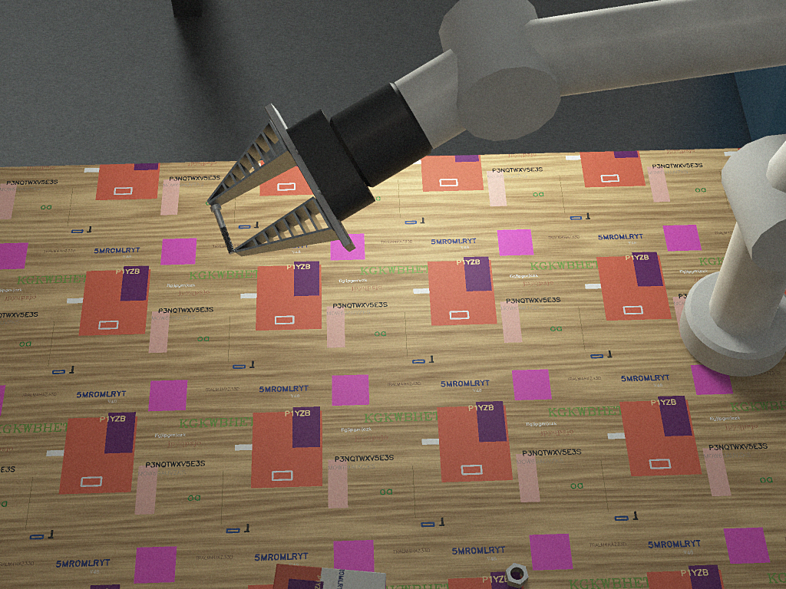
the depth at the bolt @ (216, 210)? Answer in a sentence.
=> The distance from the camera to the bolt @ (216, 210) is 953 mm.
Camera distance of the nut @ (516, 569)? Answer in a sentence.
=> The distance from the camera to the nut @ (516, 569) is 1038 mm.
Distance of point (28, 268) from the lens? Answer in a sentence.
=> From the lens, point (28, 268) is about 1216 mm away.
